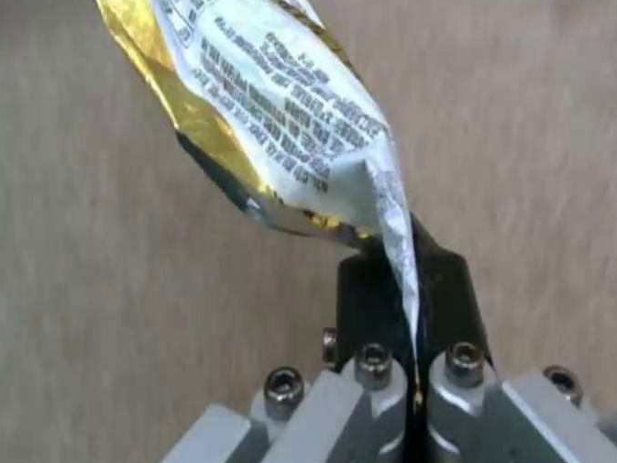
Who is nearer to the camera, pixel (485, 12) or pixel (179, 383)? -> pixel (179, 383)
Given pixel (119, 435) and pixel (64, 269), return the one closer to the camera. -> pixel (119, 435)
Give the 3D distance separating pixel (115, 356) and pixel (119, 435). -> 2.9 cm
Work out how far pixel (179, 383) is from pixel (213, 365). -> 1.6 cm
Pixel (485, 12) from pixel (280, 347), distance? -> 28.7 cm
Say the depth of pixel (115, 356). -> 21.9 cm
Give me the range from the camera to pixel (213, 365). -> 21.9 cm
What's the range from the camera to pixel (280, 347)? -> 22.4 cm
